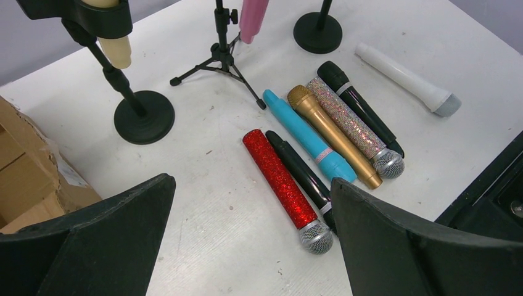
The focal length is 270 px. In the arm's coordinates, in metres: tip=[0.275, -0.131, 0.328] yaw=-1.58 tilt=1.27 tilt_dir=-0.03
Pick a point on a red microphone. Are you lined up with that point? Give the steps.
Red microphone: pixel (314, 231)
Going straight down, the gripper lands at: (245, 233)
Gap right in the picture ≈ 0.105 m
Gap up in the picture ≈ 0.000 m
Picture right, in the arm's axes = (cos(yaw), sin(yaw)) = (cos(-1.58), sin(-1.58)) = (-0.009, -1.000)
Picture up, in the arm's axes = (-sin(yaw), cos(yaw)) = (1.000, -0.009)
Move = gap right × picture right + gap up × picture up = 0.105 × (-0.009, -1.000) + 0.000 × (1.000, -0.009) = (-0.001, -0.105) m
Goal = tip + move = (0.275, -0.131) + (-0.001, -0.105) = (0.274, -0.236) m
Distance to move = √((-0.001)² + (-0.105)²) = 0.105 m
Lined up (within 0.02 m)? 0.105 ≥ 0.02, so no
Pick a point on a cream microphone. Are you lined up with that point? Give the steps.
Cream microphone: pixel (115, 46)
Going straight down, the gripper lands at: (245, 233)
Gap right in the picture ≈ -0.154 m
Gap up in the picture ≈ 0.179 m
Picture right, in the arm's axes = (cos(yaw), sin(yaw)) = (cos(-1.58), sin(-1.58)) = (-0.009, -1.000)
Picture up, in the arm's axes = (-sin(yaw), cos(yaw)) = (1.000, -0.009)
Move = gap right × picture right + gap up × picture up = -0.154 × (-0.009, -1.000) + 0.179 × (1.000, -0.009) = (0.180, 0.152) m
Goal = tip + move = (0.275, -0.131) + (0.180, 0.152) = (0.455, 0.021) m
Distance to move = √(0.180² + 0.152²) = 0.236 m
Lined up (within 0.02 m)? 0.236 ≥ 0.02, so no
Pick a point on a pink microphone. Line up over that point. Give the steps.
Pink microphone: pixel (253, 18)
Going straight down, the gripper lands at: (245, 233)
Gap right in the picture ≈ 0.002 m
Gap up in the picture ≈ 0.263 m
Picture right, in the arm's axes = (cos(yaw), sin(yaw)) = (cos(-1.58), sin(-1.58)) = (-0.009, -1.000)
Picture up, in the arm's axes = (-sin(yaw), cos(yaw)) = (1.000, -0.009)
Move = gap right × picture right + gap up × picture up = 0.002 × (-0.009, -1.000) + 0.263 × (1.000, -0.009) = (0.263, -0.004) m
Goal = tip + move = (0.275, -0.131) + (0.263, -0.004) = (0.538, -0.135) m
Distance to move = √(0.263² + (-0.004)²) = 0.263 m
Lined up before moving (within 0.02 m)? 0.263 ≥ 0.02, so no
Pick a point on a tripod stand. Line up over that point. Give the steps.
Tripod stand: pixel (222, 49)
Going straight down, the gripper lands at: (245, 233)
Gap right in the picture ≈ -0.051 m
Gap up in the picture ≈ 0.308 m
Picture right, in the arm's axes = (cos(yaw), sin(yaw)) = (cos(-1.58), sin(-1.58)) = (-0.009, -1.000)
Picture up, in the arm's axes = (-sin(yaw), cos(yaw)) = (1.000, -0.009)
Move = gap right × picture right + gap up × picture up = -0.051 × (-0.009, -1.000) + 0.308 × (1.000, -0.009) = (0.308, 0.048) m
Goal = tip + move = (0.275, -0.131) + (0.308, 0.048) = (0.583, -0.083) m
Distance to move = √(0.308² + 0.048²) = 0.312 m
Lined up before moving (within 0.02 m)? 0.312 ≥ 0.02, so no
